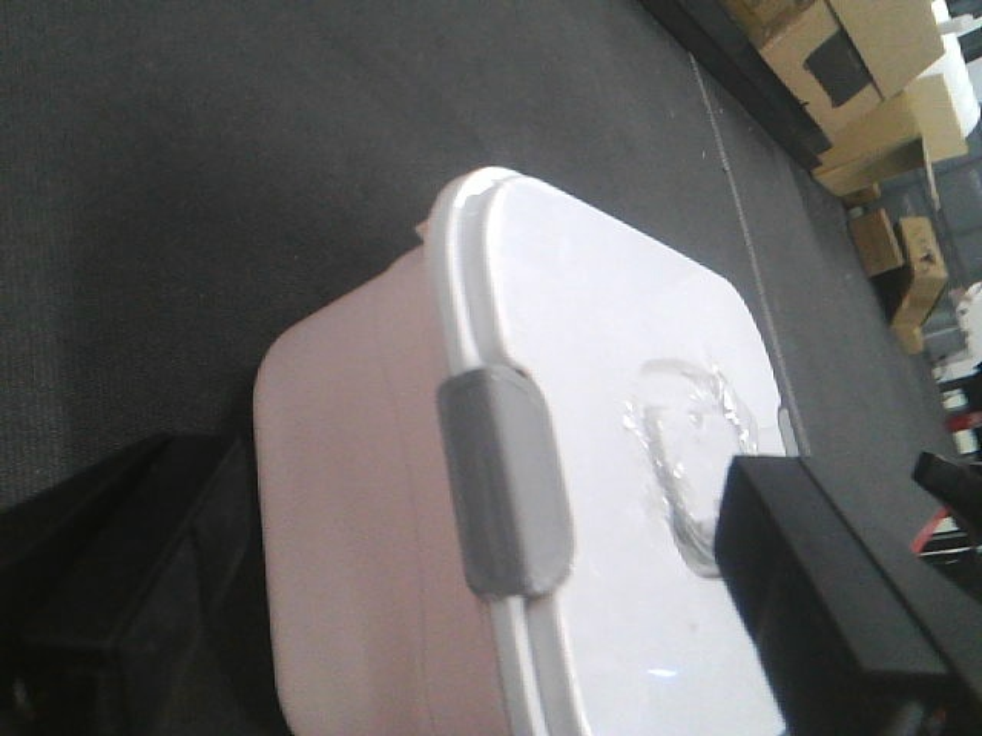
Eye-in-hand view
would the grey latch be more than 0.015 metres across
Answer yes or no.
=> Yes.
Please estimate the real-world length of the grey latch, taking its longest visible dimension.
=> 0.065 metres.
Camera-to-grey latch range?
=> 0.223 metres.
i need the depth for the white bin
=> 0.308 metres.
